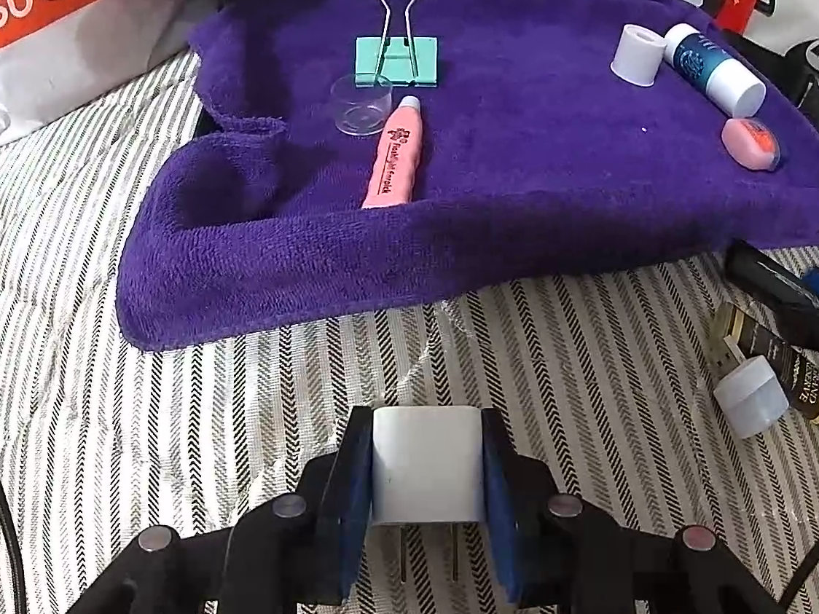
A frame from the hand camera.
Carrying the small white cap at (640,46) to the white block at (425,467) means a horizontal move to the left in the frame.
The towel at (551,164) reaches the white block at (425,467) after moving, by the camera's directions, 0.054 m left, 0.097 m down and 0.080 m back.
the depth move for the white block at (425,467) to reach the small white cap at (640,46), relative to the camera, is farther
To place the green binder clip at the towel at (551,164), the robot would have to move it horizontally to the right in the image.
the on-screen vertical direction for getting the green binder clip to the white block at (425,467) is down
toward the white block at (425,467), the camera-relative depth direction for the green binder clip: closer
